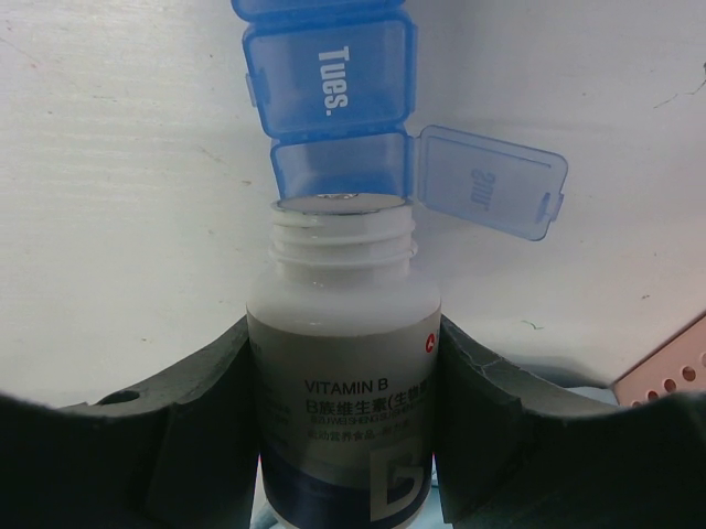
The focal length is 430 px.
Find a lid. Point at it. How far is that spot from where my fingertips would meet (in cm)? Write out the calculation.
Where the fingertips would meet: pixel (347, 314), depth ≈ 14.9 cm
Lid: pixel (496, 184), depth ≈ 11.2 cm
Forward = object depth - fingertip depth = 11.2 - 14.9 = -3.7 cm
Right of the fingertips ≈ 3.9 cm
Down from the fingertips ≈ -3.8 cm
Straight-line distance = √(forward² + right² + down²) = √((-3.7)² + 3.9² + (-3.8)²) = 6.6 cm
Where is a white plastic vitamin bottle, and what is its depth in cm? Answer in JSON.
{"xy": [344, 319], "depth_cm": 9.4}
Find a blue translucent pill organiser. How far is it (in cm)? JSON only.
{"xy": [332, 63], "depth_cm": 9.8}
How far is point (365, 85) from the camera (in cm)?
10.3
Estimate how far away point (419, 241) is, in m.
0.177
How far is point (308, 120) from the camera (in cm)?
10.8
